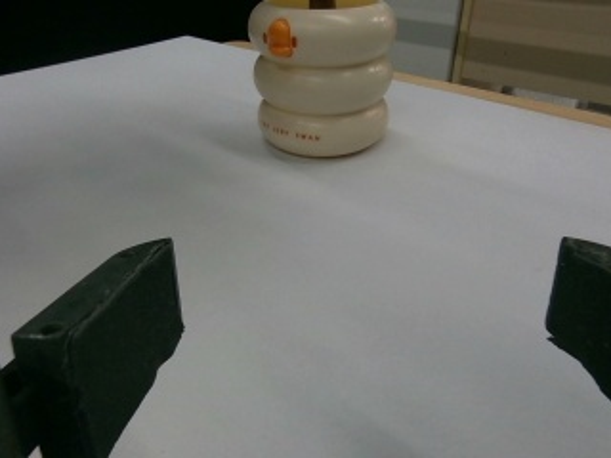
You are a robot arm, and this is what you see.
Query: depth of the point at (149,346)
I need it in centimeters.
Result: 8.0 centimeters
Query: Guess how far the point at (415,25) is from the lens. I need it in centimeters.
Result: 140.4 centimeters
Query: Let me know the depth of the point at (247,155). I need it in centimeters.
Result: 32.2 centimeters
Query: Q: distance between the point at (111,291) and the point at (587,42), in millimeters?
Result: 1468 millimeters
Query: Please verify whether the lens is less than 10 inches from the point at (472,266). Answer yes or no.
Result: yes
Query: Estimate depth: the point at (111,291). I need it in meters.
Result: 0.070 meters
